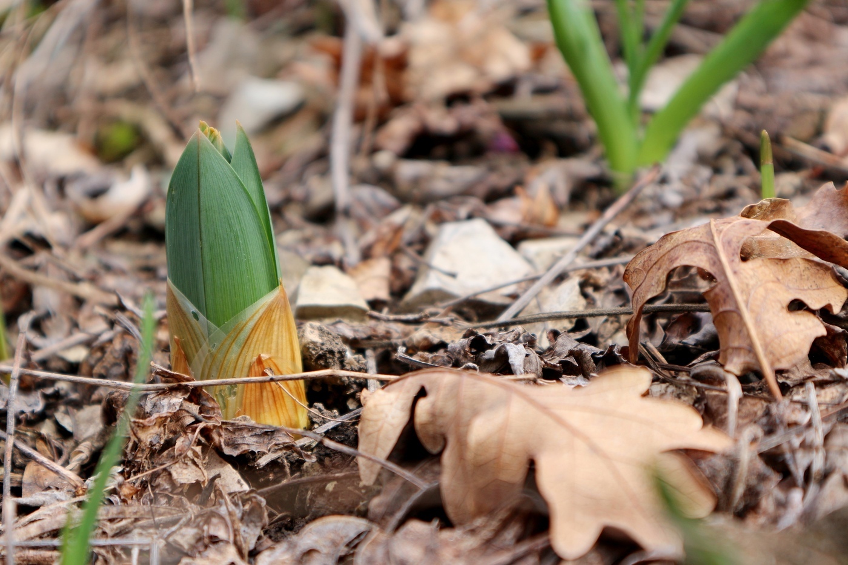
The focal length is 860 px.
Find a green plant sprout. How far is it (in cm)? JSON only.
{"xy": [228, 281], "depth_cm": 16.3}
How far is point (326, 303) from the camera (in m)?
0.21
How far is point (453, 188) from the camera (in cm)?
28.8
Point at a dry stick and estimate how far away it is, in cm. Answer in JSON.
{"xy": [345, 138], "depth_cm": 30.9}
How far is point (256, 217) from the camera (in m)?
0.16
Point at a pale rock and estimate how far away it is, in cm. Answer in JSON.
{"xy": [466, 266], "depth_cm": 23.3}
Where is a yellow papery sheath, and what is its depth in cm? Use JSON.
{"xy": [243, 356], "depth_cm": 16.7}
